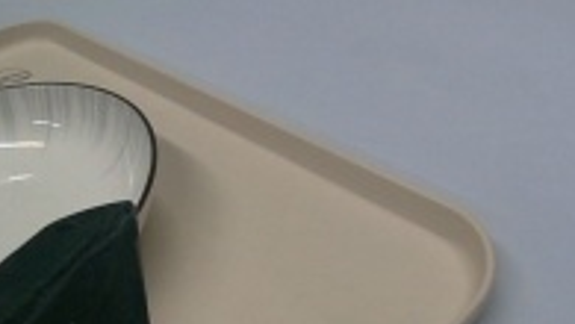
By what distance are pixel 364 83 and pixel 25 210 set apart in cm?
17.1

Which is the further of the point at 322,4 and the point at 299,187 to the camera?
the point at 322,4

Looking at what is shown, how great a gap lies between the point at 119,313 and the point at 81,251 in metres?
0.01

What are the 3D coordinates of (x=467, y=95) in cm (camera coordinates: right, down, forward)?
(8.8, -3.2, 30.6)

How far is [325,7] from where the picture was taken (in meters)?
0.41

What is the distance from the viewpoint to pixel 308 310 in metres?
0.22

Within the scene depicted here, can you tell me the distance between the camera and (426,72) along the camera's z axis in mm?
328

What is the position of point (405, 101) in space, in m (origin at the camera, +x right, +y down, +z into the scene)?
(0.059, -0.030, 0.312)

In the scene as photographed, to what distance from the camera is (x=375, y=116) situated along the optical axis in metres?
0.31

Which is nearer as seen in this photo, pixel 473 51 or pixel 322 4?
pixel 473 51

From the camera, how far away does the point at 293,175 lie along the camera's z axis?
0.28m

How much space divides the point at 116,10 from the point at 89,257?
0.42m

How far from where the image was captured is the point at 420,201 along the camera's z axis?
0.778ft

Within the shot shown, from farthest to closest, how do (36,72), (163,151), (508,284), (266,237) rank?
1. (36,72)
2. (163,151)
3. (266,237)
4. (508,284)

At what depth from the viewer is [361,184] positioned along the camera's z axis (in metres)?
0.26

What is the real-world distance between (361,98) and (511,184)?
0.10 meters

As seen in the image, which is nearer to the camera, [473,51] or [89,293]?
[89,293]

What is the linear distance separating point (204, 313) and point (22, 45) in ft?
0.95

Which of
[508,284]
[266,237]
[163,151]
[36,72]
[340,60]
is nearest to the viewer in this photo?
[508,284]

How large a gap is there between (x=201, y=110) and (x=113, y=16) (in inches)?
6.54

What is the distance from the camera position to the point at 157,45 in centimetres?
41.1

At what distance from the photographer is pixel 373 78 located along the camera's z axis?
1.094 ft

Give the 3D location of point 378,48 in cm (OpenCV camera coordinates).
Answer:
(5.2, -6.3, 35.7)
